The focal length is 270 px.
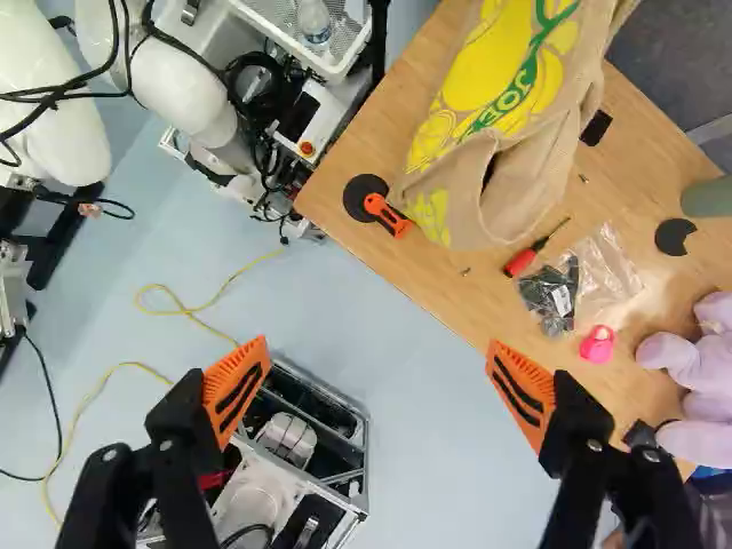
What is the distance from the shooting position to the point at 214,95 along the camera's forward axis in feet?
1.45

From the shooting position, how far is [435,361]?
122.7 centimetres

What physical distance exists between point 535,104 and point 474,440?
135.6 centimetres

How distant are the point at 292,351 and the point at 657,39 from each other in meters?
1.38

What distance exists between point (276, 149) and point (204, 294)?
0.77 meters

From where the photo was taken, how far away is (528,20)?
1.027 feet

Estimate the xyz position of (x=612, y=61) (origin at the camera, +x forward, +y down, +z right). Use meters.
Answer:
(0.537, -0.455, 0.482)

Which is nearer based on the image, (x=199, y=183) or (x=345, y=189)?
(x=345, y=189)

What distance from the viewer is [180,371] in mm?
1231

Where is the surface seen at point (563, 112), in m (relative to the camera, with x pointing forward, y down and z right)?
(0.235, -0.150, 0.164)

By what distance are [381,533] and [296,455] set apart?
2.947 ft

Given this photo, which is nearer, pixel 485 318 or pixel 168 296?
pixel 485 318

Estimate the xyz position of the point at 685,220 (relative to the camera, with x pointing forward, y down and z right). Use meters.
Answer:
(0.522, -0.128, 0.611)

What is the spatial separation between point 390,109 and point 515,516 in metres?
1.74

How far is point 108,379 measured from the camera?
1.23 m

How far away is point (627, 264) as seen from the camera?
0.54m

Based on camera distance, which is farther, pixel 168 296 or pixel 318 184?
pixel 168 296

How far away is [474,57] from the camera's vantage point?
0.42 meters

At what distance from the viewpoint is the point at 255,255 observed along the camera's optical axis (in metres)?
1.19

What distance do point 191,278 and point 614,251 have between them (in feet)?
4.72

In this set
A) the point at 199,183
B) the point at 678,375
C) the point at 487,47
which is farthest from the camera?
the point at 199,183

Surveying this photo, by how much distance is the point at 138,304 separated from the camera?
1.21 m

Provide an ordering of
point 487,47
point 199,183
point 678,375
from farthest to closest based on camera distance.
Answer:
point 199,183, point 678,375, point 487,47
